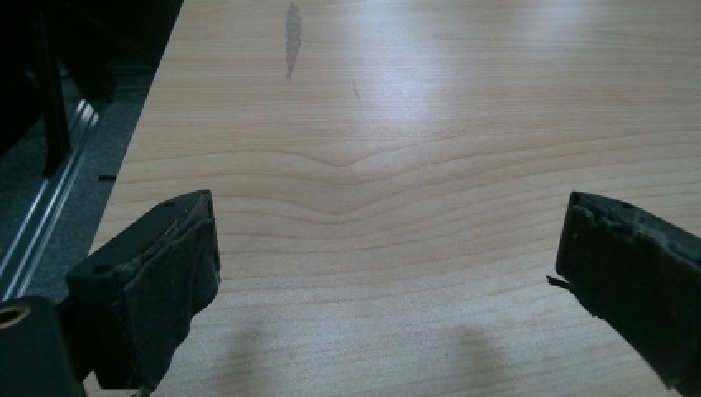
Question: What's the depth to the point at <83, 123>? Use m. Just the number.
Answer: 1.16

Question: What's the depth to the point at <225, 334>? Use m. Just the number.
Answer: 0.11

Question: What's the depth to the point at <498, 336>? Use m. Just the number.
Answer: 0.11

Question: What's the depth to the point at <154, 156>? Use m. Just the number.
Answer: 0.15

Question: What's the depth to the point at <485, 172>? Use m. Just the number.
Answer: 0.15

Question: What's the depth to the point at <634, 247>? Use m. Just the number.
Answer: 0.07

